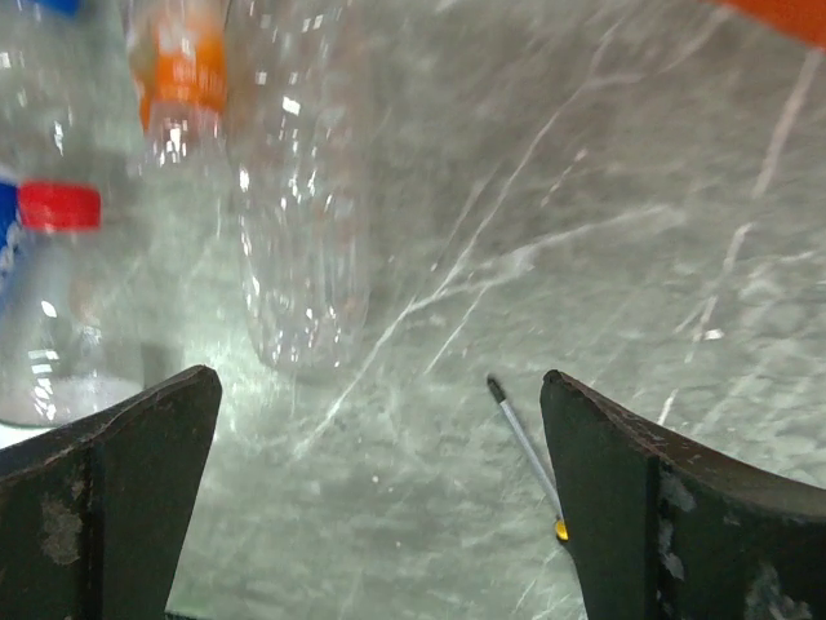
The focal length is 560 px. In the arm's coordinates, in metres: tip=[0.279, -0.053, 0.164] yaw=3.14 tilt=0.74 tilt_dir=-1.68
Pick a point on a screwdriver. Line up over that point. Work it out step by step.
Screwdriver: pixel (520, 439)
Going straight down, the gripper lands at: (363, 304)
Error right in the image ≈ 0.089 m
Error up in the image ≈ -0.078 m
Image right, in the arm's axes = (cos(yaw), sin(yaw)) = (cos(3.14), sin(3.14)) = (-1.000, 0.002)
Image up, in the arm's axes = (-sin(yaw), cos(yaw)) = (-0.002, -1.000)
Move = error right × image right + error up × image up = 0.089 × (-1.000, 0.002) + (-0.078) × (-0.002, -1.000) = (-0.089, 0.078) m
New position = tip + move = (0.279, -0.053) + (-0.089, 0.078) = (0.190, 0.025) m
Length of the move = √((-0.089)² + 0.078²) = 0.118 m
Already lined up (within 0.02 m)? 0.118 ≥ 0.02, so no
